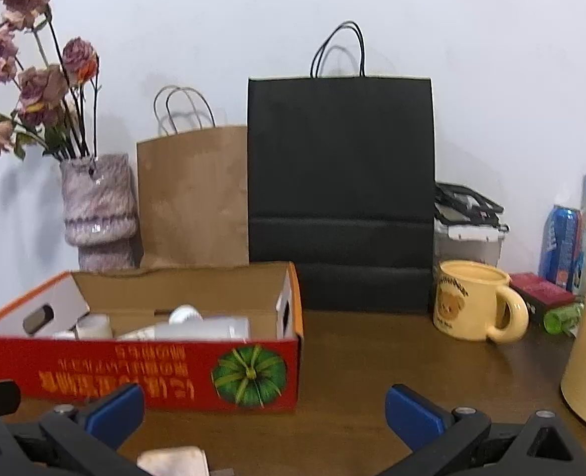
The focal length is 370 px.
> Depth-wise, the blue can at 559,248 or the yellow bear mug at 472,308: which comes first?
The yellow bear mug
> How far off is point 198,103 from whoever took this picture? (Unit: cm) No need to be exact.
60cm
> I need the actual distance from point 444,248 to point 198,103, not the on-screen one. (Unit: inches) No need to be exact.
18in
